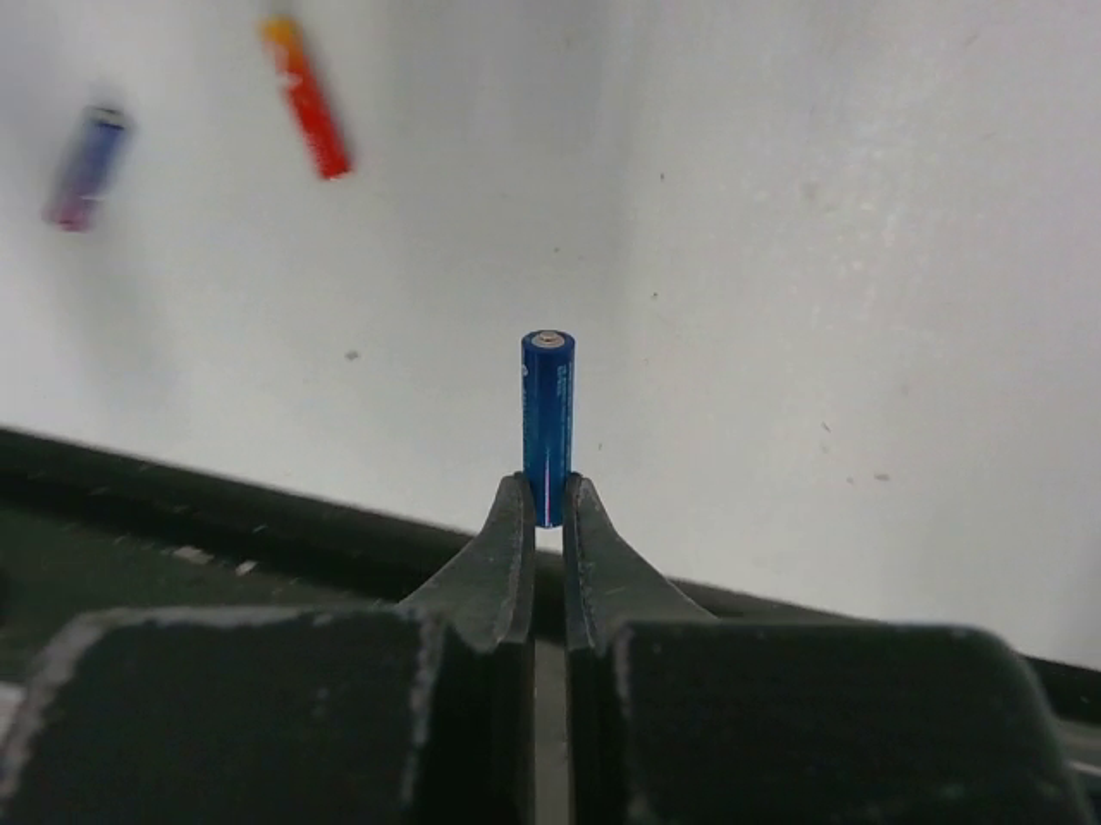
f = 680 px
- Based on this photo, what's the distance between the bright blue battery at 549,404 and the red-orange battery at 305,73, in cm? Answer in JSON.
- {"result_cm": 12.4}
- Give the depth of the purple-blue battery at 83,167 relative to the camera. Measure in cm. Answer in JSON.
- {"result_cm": 20.8}
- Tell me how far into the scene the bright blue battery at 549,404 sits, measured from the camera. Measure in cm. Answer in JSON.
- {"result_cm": 14.4}
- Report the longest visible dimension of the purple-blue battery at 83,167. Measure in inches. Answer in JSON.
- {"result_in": 1.7}
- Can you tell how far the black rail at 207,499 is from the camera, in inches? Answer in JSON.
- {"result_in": 11.0}
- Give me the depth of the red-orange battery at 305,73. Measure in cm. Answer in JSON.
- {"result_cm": 18.6}
